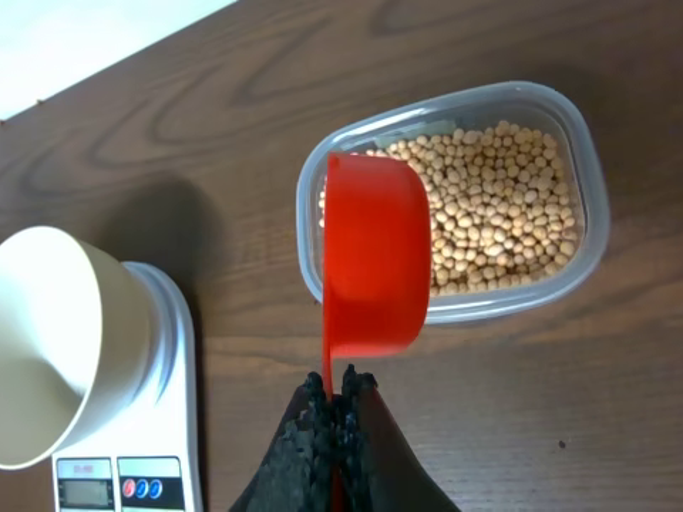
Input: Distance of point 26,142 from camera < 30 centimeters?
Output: no
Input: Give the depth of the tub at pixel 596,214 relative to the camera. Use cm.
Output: 21.9 centimeters
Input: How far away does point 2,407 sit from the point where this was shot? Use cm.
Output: 34.5 centimeters
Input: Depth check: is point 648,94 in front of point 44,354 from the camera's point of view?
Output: yes
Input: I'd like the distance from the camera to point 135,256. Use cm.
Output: 42.6 centimeters
